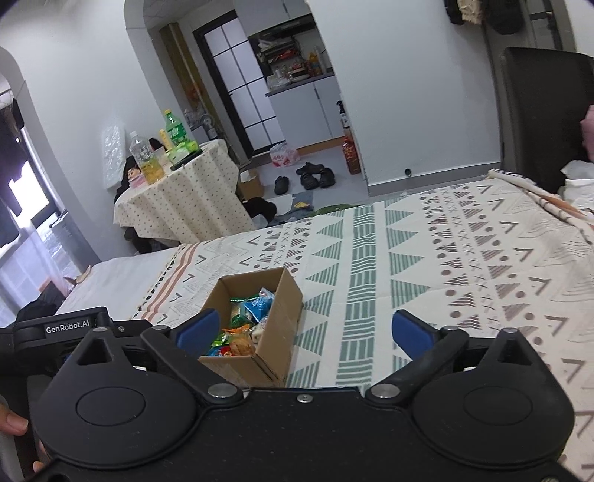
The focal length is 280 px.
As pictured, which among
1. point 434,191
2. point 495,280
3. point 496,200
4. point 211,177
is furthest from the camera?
point 211,177

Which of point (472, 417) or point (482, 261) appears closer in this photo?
point (472, 417)

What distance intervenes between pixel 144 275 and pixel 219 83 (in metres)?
2.961

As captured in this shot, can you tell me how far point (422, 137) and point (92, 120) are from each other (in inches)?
86.98

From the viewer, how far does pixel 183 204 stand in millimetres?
991

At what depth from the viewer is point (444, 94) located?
1240 mm

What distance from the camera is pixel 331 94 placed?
7.924 feet

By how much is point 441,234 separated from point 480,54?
132.7 centimetres

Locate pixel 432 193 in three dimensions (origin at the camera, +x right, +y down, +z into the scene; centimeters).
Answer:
(33.1, -12.8, 65.7)

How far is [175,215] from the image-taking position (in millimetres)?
977

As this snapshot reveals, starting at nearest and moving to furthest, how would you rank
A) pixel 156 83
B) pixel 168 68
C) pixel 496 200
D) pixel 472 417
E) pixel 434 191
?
pixel 472 417, pixel 496 200, pixel 434 191, pixel 156 83, pixel 168 68

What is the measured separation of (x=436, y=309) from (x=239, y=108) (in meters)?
3.415

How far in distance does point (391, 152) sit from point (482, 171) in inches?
24.29

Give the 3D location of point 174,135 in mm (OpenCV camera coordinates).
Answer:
(-575, -472, 1061)

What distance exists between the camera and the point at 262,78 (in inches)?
112.00

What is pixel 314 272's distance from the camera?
0.600 meters

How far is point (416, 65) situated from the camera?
3.860ft

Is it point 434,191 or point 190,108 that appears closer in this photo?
point 434,191

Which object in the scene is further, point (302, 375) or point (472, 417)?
point (302, 375)

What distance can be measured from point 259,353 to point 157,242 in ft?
4.693

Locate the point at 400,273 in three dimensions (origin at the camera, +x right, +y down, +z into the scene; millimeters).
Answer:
(181, 57, 499)

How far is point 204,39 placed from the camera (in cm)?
255.7

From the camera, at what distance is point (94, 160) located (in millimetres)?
1428
